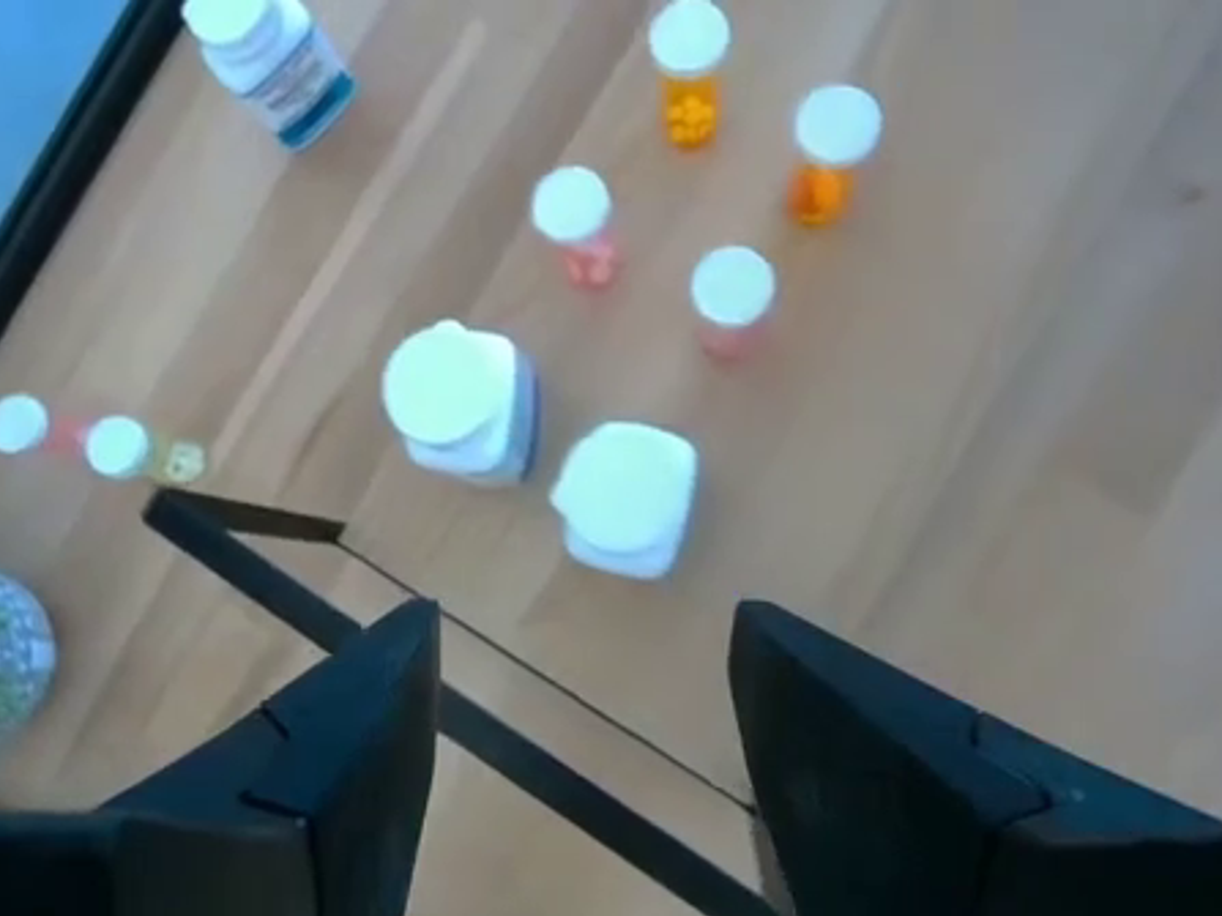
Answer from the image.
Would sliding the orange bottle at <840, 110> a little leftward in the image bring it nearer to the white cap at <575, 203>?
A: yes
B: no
A
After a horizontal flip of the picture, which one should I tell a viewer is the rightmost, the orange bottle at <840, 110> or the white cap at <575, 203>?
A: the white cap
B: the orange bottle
A
